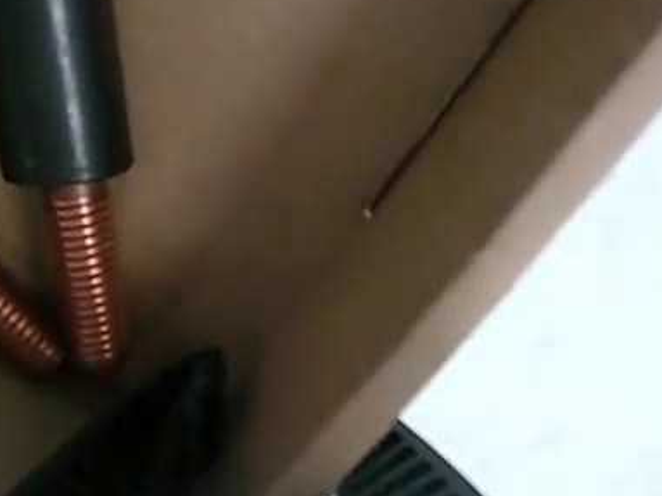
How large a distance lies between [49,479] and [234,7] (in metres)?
0.07

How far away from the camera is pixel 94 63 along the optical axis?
104 mm

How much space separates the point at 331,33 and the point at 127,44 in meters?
0.03

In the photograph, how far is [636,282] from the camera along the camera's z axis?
0.432 feet

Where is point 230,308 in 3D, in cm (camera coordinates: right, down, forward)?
(-1.7, 1.0, 12.8)

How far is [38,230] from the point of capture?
0.400 ft

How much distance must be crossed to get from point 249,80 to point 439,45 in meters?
0.03

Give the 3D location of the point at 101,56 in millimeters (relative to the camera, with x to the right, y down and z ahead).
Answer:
(-31, -26, 104)

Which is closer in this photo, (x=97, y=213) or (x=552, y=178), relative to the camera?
(x=552, y=178)

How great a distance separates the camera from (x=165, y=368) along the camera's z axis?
127mm

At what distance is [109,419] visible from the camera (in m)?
0.11

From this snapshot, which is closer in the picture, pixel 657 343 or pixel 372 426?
pixel 372 426

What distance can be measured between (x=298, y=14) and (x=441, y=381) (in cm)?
6.5

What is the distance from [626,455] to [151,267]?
90mm

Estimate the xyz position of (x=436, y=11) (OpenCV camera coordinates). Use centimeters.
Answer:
(1.5, -3.4, 11.4)

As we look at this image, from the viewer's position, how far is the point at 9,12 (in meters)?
0.10

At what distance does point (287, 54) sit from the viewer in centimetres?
11.5

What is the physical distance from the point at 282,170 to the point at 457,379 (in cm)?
4.8

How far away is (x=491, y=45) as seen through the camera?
115mm

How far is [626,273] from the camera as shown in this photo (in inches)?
5.16

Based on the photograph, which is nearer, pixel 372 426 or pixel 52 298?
pixel 372 426
